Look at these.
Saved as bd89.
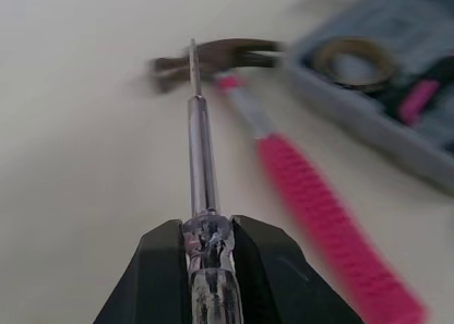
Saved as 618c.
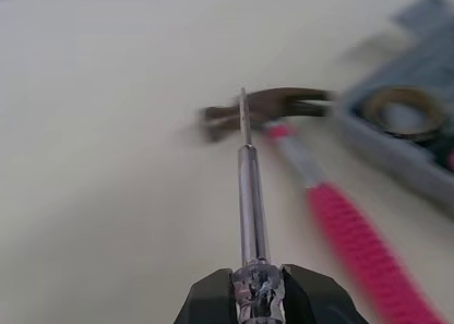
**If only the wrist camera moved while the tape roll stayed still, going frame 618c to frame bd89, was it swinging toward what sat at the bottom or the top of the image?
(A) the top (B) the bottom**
(B)

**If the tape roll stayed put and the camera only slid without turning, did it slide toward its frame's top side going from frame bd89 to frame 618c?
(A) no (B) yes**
(B)

